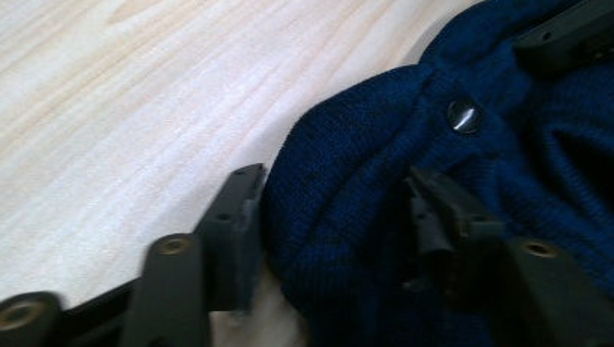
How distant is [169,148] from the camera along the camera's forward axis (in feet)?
0.364

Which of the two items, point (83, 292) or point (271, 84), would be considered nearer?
point (83, 292)

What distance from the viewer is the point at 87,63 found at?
114mm

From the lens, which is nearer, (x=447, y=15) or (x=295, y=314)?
(x=295, y=314)

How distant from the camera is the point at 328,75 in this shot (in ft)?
0.415

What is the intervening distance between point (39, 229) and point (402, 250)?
0.358 ft

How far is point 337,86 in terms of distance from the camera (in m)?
0.126

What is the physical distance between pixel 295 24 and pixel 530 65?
0.088 metres

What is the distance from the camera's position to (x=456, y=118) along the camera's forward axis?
9.6 centimetres

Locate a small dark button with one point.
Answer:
[464, 117]

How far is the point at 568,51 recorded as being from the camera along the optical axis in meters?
0.114

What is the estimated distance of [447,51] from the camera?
0.111 metres

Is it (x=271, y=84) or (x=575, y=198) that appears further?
(x=271, y=84)

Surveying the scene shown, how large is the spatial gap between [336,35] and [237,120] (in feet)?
0.178

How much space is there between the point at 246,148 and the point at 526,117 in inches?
3.68

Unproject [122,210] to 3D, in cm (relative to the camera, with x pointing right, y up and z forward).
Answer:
(-6.0, -1.2, 10.4)

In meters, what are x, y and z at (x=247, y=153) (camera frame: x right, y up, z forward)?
(-0.021, 0.007, 0.115)

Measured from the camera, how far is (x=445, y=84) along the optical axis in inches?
3.79
